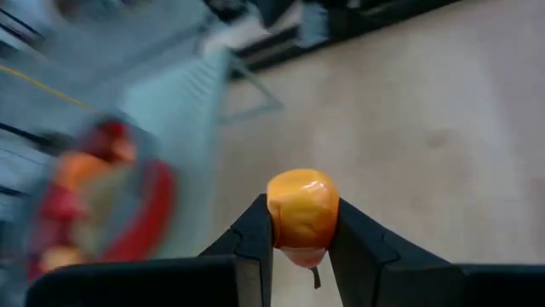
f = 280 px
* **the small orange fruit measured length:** 0.036 metres.
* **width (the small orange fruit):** 0.020 metres.
